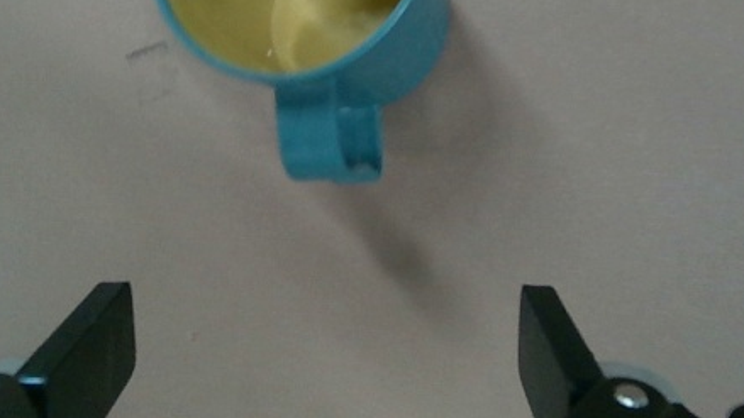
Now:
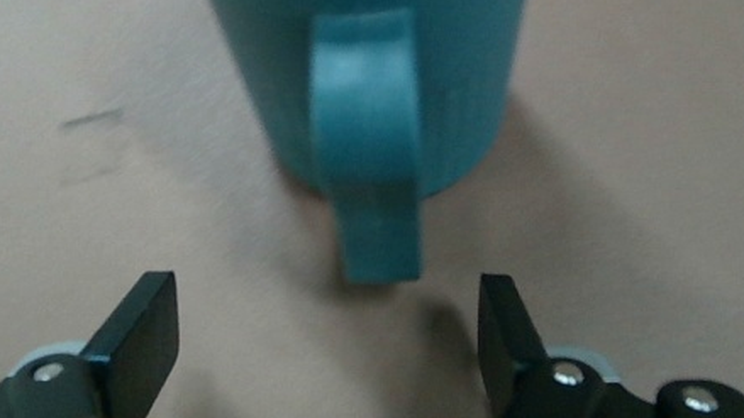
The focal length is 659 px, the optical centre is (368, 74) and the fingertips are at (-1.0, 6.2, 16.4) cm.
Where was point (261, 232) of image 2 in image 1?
[278, 161]
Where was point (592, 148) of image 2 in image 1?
[514, 54]
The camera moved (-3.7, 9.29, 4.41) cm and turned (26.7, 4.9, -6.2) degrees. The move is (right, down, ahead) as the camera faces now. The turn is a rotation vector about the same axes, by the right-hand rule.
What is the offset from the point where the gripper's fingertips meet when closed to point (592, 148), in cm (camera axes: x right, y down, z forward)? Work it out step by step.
Same point in image 1: (514, 54)
Lens distortion: small
Corrected for the turn = (514, 54) rotated by (-26.7, -4.9, 6.2) degrees = (451, 393)
Disparity in y = 393 − 148 = 245 px
Pixels from centre = 393 − 74 = 319 px
Depth = (focal length × move down − pixels from centre × move ahead) ÷ disparity = (659 × 9.29 − 319 × 4.41) ÷ 245 = (6122.11 − 1406.79) ÷ 245 = 4715.32 ÷ 245 = 19.2 cm
Right of the camera = (x − centre x) × depth ÷ focal length = (592 − 368) × 19.2 ÷ 659 = 6.5 cm
Down from the camera = (y − centre y) × depth ÷ focal length = (148 − 74) × 19.2 ÷ 659 = 2.2 cm
From the fingertips = (right, down, depth) − fingertips = (6.5, 2.2, 19.2) − (-1.0, 6.2, 16.4) = (7.5, -4.0, 2.8) cm
Between the fingers? no
